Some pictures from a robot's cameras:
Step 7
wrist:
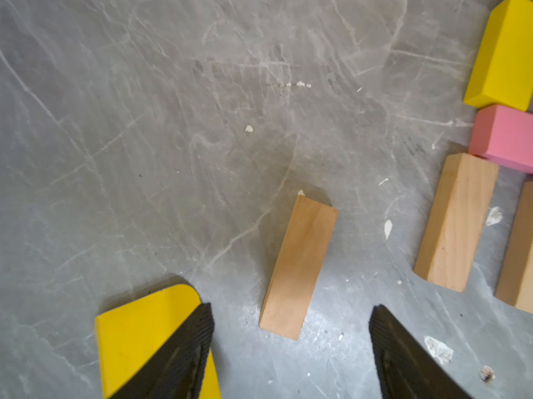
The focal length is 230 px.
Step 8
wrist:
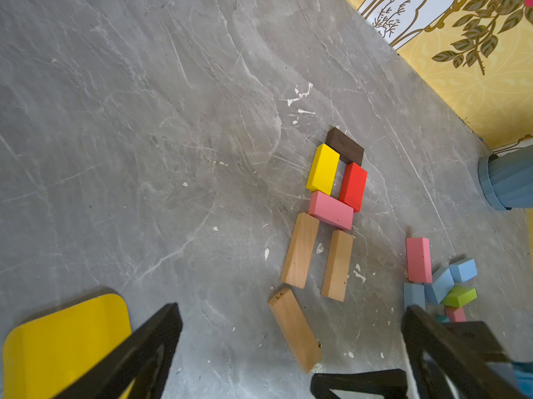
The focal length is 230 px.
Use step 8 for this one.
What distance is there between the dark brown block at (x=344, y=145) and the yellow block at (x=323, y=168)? 5.5 centimetres
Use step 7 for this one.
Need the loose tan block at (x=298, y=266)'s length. 7.5 centimetres
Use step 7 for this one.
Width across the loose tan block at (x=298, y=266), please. 2.6 centimetres
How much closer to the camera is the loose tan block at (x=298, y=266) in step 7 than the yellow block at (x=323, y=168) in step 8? 16.3 centimetres
